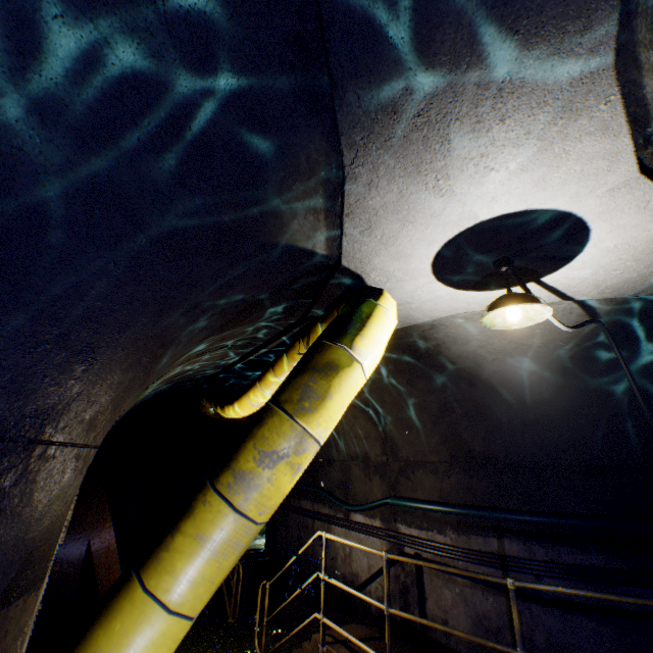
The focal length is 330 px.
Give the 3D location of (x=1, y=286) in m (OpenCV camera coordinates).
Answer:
(-1.39, -0.17, 1.39)

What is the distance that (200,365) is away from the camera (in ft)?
18.7

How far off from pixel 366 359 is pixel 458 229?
3.87ft

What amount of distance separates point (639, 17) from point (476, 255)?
1485 mm

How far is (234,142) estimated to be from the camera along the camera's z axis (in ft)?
5.47

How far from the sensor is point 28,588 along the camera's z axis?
2104 millimetres

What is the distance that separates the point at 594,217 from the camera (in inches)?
86.2

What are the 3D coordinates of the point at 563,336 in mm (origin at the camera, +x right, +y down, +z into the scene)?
(2733, 112, 3762)

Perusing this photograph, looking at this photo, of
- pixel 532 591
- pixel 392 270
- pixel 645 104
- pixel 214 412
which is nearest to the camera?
pixel 645 104

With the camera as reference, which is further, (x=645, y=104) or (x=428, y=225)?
(x=428, y=225)

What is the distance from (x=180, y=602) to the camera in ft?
4.80

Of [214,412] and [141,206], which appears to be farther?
[214,412]

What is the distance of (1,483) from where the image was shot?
1.67 meters

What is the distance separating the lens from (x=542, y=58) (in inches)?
53.2

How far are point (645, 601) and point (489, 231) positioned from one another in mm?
3279

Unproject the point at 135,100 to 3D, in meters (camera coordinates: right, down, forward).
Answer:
(-0.79, -0.93, 1.34)

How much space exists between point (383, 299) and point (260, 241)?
1.00m

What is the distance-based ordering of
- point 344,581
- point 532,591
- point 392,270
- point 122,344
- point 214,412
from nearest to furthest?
point 122,344 → point 392,270 → point 532,591 → point 344,581 → point 214,412

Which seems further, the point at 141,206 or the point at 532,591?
the point at 532,591

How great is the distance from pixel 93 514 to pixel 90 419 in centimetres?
298

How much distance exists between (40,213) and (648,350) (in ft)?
17.9

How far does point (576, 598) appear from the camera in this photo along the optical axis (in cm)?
373

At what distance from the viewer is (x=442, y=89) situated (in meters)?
1.47
